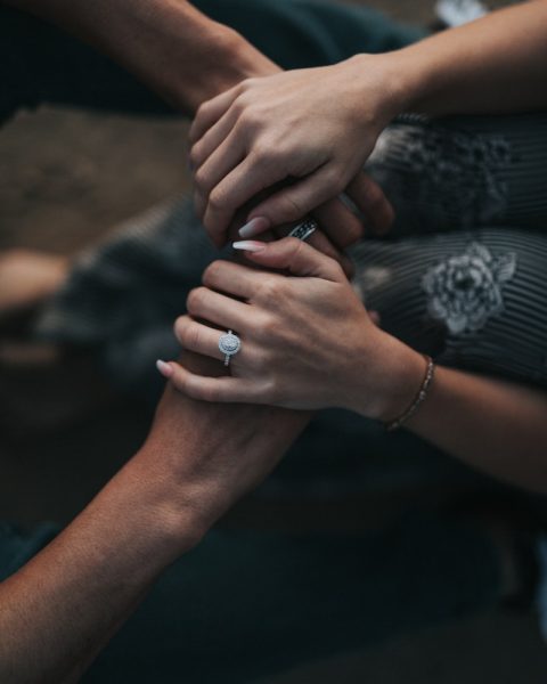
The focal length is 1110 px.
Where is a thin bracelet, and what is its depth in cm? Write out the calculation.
Pixel: (417, 398)
Edges: (392, 431), (434, 364)
Size in the image = sqrt((434 - 392)^2 + (431 - 364)^2) = 79 px
True size: about 5.3 cm
Distance from the camera = focal length * true size / size in the image = 1110 * 5.3 / 79 = 74.5 cm
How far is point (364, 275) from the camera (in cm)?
84.2
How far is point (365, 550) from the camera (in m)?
0.971
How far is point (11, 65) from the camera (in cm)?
83.7
